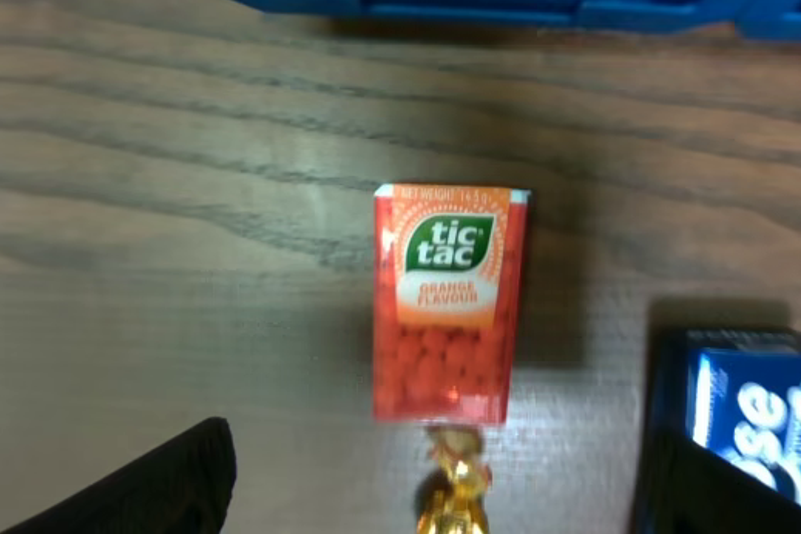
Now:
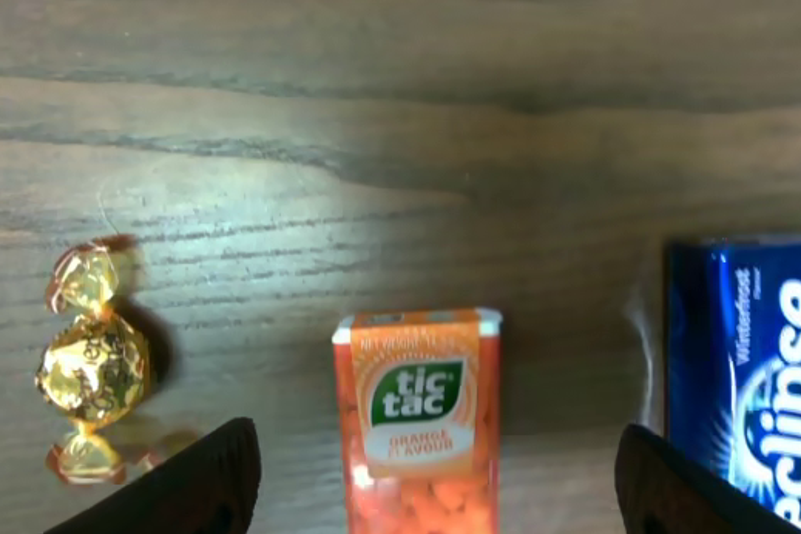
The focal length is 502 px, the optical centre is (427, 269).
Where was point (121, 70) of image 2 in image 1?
out of view
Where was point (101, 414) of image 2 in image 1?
out of view
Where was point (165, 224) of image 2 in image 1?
out of view
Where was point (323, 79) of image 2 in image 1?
out of view
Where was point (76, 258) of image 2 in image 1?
out of view
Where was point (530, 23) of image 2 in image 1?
out of view
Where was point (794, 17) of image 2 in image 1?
out of view
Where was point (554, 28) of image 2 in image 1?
out of view
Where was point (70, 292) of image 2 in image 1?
out of view
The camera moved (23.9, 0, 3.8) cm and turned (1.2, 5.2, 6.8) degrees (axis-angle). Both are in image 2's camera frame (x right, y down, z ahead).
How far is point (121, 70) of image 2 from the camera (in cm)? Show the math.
In image 1: out of view, so can't triangulate
Depth ~ 11.5 cm
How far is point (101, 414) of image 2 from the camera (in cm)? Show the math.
In image 1: out of view, so can't triangulate
Depth ~ 11.4 cm
